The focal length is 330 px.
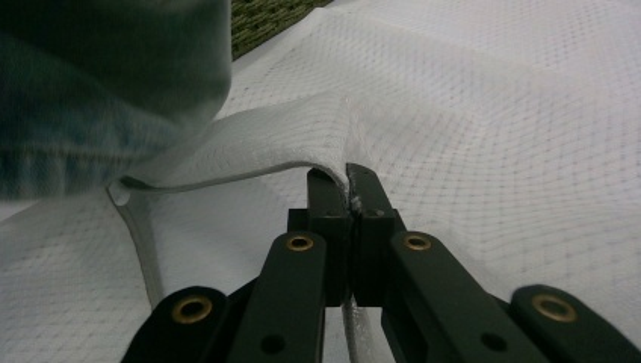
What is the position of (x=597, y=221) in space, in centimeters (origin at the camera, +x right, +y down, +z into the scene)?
(12.6, 1.8, 14.7)

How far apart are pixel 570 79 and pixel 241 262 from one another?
222 mm

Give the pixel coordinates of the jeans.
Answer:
(91, 97)

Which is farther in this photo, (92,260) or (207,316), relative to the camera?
(92,260)

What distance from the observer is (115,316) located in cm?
16.4

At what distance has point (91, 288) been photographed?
0.175 metres

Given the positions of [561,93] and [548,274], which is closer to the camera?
[548,274]

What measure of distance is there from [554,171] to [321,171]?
0.136 m

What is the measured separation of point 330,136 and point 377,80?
0.126m

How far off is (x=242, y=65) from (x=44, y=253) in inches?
7.63

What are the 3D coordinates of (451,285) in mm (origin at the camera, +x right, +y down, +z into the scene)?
(24, 19, 61)

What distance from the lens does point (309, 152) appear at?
11.2cm

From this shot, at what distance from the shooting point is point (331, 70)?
0.829 ft

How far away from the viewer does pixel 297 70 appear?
0.855 feet

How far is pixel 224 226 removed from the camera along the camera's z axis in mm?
177

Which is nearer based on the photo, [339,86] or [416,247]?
[416,247]

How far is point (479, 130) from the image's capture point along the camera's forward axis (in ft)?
0.634

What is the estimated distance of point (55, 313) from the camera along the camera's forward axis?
0.559 ft
